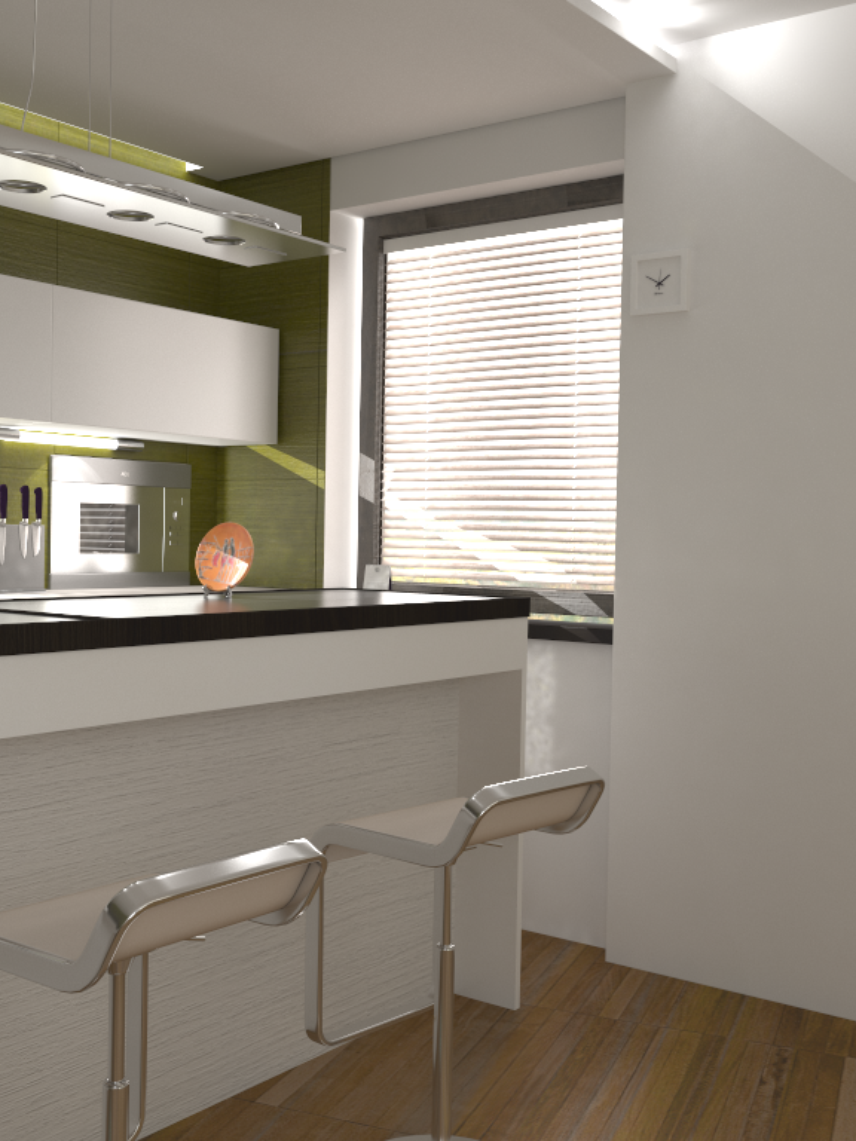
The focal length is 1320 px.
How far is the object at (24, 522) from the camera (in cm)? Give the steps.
Edges: (24, 484), (24, 559)
True span ≈ 24.6 cm
Span in pixels = 559 - 484 = 75 px
Distance = focal length · true span / span in pixels = 1320 · 24.6 / 75 = 433.0 cm
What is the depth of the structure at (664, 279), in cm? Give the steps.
Edges: (659, 255), (659, 313)
True span ≈ 17.3 cm
Span in pixels = 313 - 255 = 58 px
Distance = focal length · true span / span in pixels = 1320 · 17.3 / 58 = 393.7 cm
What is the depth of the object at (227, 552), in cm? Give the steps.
Edges: (224, 522), (224, 591)
True span ≈ 17.6 cm
Span in pixels = 591 - 522 = 69 px
Distance = focal length · true span / span in pixels = 1320 · 17.6 / 69 = 336.7 cm
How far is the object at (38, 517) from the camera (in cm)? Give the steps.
Edges: (37, 486), (37, 556)
True span ≈ 23.1 cm
Span in pixels = 556 - 486 = 70 px
Distance = focal length · true span / span in pixels = 1320 · 23.1 / 70 = 435.6 cm
